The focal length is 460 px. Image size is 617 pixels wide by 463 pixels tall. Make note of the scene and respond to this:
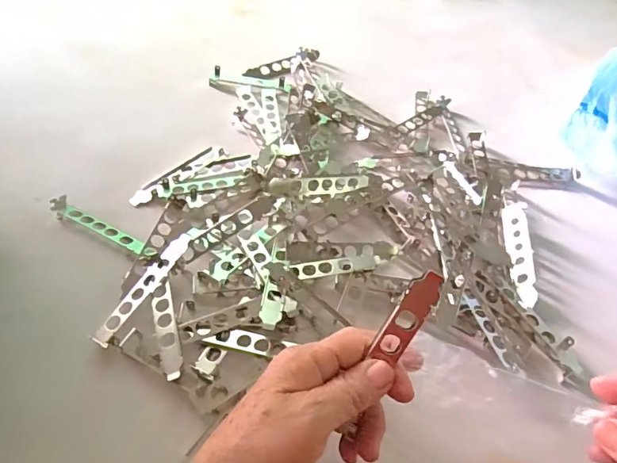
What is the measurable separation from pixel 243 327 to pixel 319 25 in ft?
1.775

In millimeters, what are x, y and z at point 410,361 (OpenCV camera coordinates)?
(70, 90, 315)

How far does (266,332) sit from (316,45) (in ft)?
1.639

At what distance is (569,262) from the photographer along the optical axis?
1.578 ft

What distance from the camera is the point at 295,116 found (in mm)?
535

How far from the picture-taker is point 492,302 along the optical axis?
0.427 meters

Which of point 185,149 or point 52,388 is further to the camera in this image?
point 185,149

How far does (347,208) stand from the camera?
1.582 ft

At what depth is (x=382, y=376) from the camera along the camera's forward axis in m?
0.284

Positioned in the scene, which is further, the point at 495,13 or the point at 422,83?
the point at 495,13

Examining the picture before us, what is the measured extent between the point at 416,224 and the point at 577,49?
0.476 meters

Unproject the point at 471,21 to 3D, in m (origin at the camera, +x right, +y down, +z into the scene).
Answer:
(0.269, -0.347, 0.751)

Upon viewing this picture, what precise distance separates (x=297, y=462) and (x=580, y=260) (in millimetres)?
384

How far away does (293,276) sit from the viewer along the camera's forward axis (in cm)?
41.2

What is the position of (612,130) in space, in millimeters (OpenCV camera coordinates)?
(338, -112, 507)

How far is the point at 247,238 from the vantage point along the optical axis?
44.6 centimetres

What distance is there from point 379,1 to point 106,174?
1.776 ft

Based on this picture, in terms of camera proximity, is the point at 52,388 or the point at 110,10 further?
the point at 110,10

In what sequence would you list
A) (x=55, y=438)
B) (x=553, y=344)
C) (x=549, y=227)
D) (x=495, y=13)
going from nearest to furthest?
(x=55, y=438), (x=553, y=344), (x=549, y=227), (x=495, y=13)

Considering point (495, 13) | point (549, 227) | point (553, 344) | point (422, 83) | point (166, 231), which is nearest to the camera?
point (553, 344)

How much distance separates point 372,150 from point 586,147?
0.778 feet

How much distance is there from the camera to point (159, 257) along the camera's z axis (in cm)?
42.1

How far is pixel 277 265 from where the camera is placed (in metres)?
0.418
